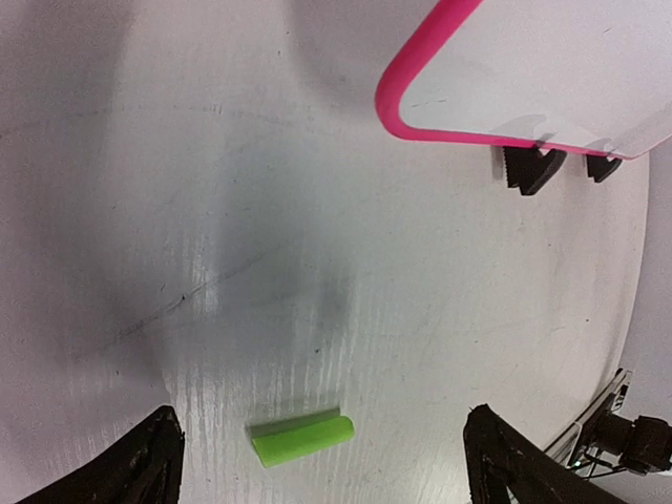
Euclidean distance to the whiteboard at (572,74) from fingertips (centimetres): 14.1
